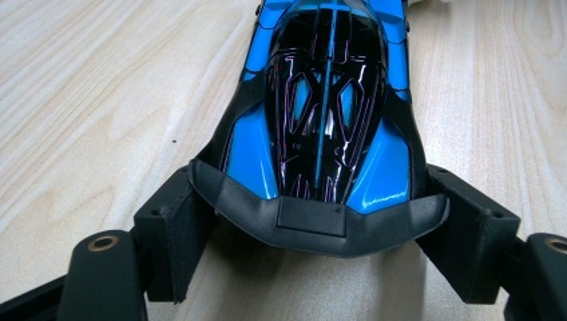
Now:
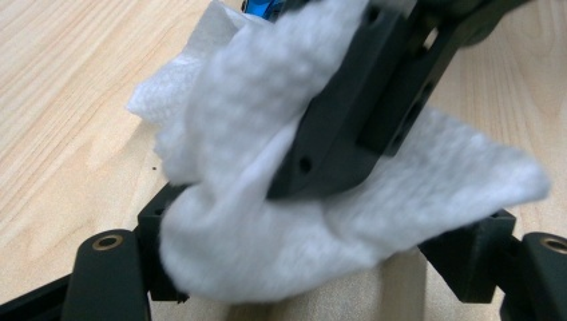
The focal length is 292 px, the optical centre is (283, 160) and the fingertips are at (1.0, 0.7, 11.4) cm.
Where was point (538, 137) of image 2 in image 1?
[547, 130]
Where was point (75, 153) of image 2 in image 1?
[97, 123]
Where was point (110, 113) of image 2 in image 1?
[131, 87]
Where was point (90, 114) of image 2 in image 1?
[112, 87]
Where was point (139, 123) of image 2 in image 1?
[160, 98]
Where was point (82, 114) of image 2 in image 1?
[103, 87]
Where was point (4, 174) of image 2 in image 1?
[26, 140]
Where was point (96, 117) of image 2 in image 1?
[118, 90]
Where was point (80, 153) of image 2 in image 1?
[102, 123]
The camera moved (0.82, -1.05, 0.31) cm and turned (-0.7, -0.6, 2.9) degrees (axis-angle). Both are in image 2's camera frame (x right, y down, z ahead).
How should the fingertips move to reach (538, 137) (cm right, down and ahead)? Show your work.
Same point in image 1: (547, 130)
Lens distortion: small
Without the rotation = (547, 130) rotated by (0.7, 0.6, -2.9) degrees = (551, 113)
Shift in y = 113 - 137 = -24 px
Pixels from centre = 113 - 160 = -47 px
Depth = (focal length × move down - pixels from centre × move ahead) / shift = (292 × (-1.05) - (-47) × 0.31) / (-24) = (-306.6 - (-14.57)) / (-24) = -292.03 / (-24) = 12.2 cm
Right of the camera ≈ 10.8 cm
Down from the camera ≈ -1.0 cm
Offset = (right, down, depth) - fingertips = (10.8, -1.0, 12.2) - (1.0, 0.7, 11.4) = (9.8, -1.7, 0.8) cm
Would the fingertips close on that exact spot? no
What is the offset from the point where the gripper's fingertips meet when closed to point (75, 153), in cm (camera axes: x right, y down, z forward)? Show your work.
Same point in image 1: (97, 123)
Lens distortion: small
Without the rotation = (97, 123) rotated by (0.7, 0.6, -2.9) degrees = (99, 129)
Shift in x = 99 - 75 = 24 px
Pixels from centre = 99 - 283 = -184 px
Depth = (focal length × move right - pixels from centre × move ahead) / shift = (292 × 0.82 - (-184) × 0.31) / 24 = (239.44 - (-57.04)) / 24 = 296.48 / 24 = 12.4 cm
Right of the camera = (x - centre x) × depth / focal length = (75 - 283) × 12.4 / 292 = -8.8 cm
Down from the camera = (y - centre y) × depth / focal length = (153 - 160) × 12.4 / 292 = -0.3 cm
Offset = (right, down, depth) - fingertips = (-8.8, -0.3, 12.4) - (1.0, 0.7, 11.4) = (-9.8, -1.0, 1.0) cm
Would the fingertips close on that exact spot? no
